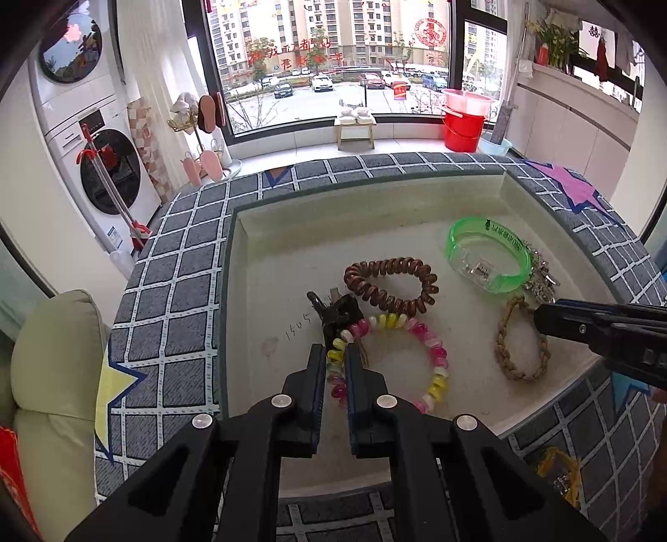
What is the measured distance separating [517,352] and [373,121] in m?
1.714

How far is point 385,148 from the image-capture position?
156.8 centimetres

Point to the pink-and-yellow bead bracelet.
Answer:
(438,362)

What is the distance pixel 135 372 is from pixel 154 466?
148 millimetres

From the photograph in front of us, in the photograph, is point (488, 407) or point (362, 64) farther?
point (362, 64)

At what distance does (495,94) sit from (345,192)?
7.424 ft

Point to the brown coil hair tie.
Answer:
[392,287]

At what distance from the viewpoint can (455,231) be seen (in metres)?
0.189

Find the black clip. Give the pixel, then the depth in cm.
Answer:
[333,310], 14.7 cm

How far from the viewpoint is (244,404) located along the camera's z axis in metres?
0.122

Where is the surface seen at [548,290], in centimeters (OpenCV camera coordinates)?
(17.2, 0.4, 15.7)

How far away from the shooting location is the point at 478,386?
126 millimetres

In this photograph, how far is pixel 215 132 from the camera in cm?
136.1

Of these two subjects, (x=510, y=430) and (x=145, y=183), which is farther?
(x=145, y=183)

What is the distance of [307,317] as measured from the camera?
0.167 m

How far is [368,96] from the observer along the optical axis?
1.492 meters

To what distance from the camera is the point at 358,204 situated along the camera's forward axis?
217 mm

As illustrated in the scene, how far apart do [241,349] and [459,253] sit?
0.162 meters

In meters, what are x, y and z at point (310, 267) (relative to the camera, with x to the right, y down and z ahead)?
(-0.019, -0.013, 0.193)

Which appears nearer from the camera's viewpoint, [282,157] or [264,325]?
[264,325]
